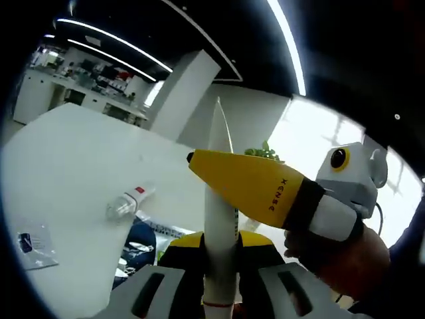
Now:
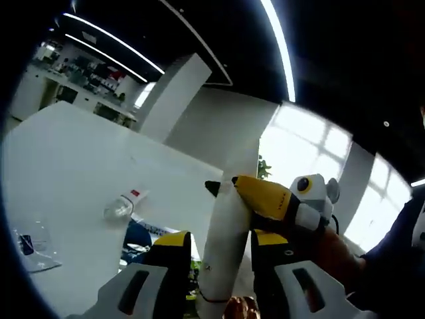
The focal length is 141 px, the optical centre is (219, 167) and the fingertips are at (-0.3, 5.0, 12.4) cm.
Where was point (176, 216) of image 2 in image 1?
[185, 214]
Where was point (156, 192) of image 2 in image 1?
[164, 190]
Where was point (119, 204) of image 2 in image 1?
[121, 202]
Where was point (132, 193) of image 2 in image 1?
[136, 190]
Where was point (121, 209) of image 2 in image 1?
[123, 206]
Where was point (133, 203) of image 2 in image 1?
[137, 200]
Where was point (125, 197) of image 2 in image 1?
[128, 194]
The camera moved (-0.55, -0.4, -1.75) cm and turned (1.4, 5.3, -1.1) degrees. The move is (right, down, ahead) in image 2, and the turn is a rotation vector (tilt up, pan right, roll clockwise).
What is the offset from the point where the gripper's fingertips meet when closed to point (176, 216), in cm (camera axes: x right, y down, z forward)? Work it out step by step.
Match in image 1: (185, 214)
Lens distortion: small
Corrected for the turn = (185, 214) rotated by (-1.4, -5.3, 1.1) degrees = (170, 218)
Shift in x = 170 - 176 = -6 px, too small to triangulate
Estimated depth ≈ 27.8 cm
Right of the camera ≈ -8.9 cm
Down from the camera ≈ 10.2 cm
Offset = (right, down, depth) - fingertips = (-8.9, 10.2, 27.8) - (-0.3, 5.0, 12.4) = (-8.6, 5.2, 15.4) cm
Is that point where the fingertips would close? no
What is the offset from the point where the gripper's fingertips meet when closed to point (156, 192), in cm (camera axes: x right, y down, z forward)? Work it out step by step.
Match in image 1: (164, 190)
Lens distortion: small
Corrected for the turn = (164, 190) rotated by (-1.4, -5.3, 1.1) degrees = (148, 193)
Shift in x = 148 - 156 = -8 px, too small to triangulate
Estimated depth ≈ 31.7 cm
Right of the camera ≈ -15.3 cm
Down from the camera ≈ 5.9 cm
Offset = (right, down, depth) - fingertips = (-15.3, 5.9, 31.7) - (-0.3, 5.0, 12.4) = (-15.0, 0.9, 19.3) cm
Is that point where the fingertips would close? no
